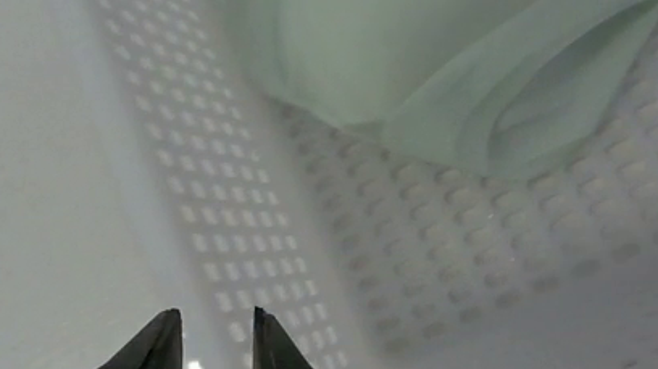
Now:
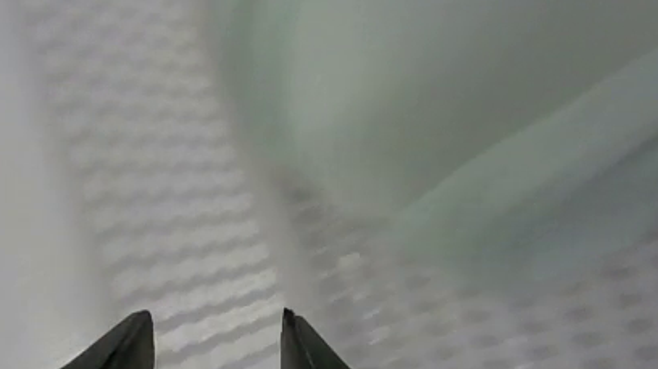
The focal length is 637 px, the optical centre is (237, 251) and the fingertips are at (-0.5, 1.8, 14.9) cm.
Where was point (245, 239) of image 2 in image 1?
[249, 162]
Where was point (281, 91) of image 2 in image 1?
[277, 31]
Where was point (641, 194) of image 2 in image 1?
[589, 93]
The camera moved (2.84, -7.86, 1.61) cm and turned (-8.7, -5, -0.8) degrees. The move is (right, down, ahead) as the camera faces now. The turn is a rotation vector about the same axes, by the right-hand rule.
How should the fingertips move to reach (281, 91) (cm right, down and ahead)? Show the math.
Same point in image 1: (277, 31)
Lens distortion: small
With the camera's turn undone = (277, 31) rotated by (8.7, 5, 0.8) degrees = (342, -86)
Parallax in y = -86 - 91 = -177 px
Pixels from centre = -86 - 251 = -337 px
Depth = (focal length · move down - pixels from centre · move ahead) / parallax = (637 · (-7.86) - (-337) · 1.61) / (-177) = (-5006.82 - (-542.57)) / (-177) = -4464.25 / (-177) = 25.2 cm
Right of the camera = (x - centre x) · depth / focal length = (281 - 237) · 25.2 / 637 = 1.7 cm
Down from the camera = (y - centre y) · depth / focal length = (91 - 251) · 25.2 / 637 = -6.3 cm
Offset = (right, down, depth) - fingertips = (1.7, -6.3, 25.2) - (-0.5, 1.8, 14.9) = (2.2, -8.1, 10.3) cm
Between the fingers? no
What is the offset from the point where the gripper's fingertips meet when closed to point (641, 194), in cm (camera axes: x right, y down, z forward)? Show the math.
Same point in image 1: (589, 93)
Lens distortion: small
With the camera's turn undone = (589, 93) rotated by (8.7, 5, 0.8) degrees = (690, -21)
Parallax in y = -21 - 194 = -215 px
Pixels from centre = -21 - 251 = -272 px
Depth = (focal length · move down - pixels from centre · move ahead) / parallax = (637 · (-7.86) - (-272) · 1.61) / (-215) = (-5006.82 - (-437.92)) / (-215) = -4568.9 / (-215) = 21.3 cm
Right of the camera ≈ 13.7 cm
Down from the camera ≈ -1.9 cm
Offset = (right, down, depth) - fingertips = (13.7, -1.9, 21.3) - (-0.5, 1.8, 14.9) = (14.2, -3.7, 6.4) cm
Between the fingers? no
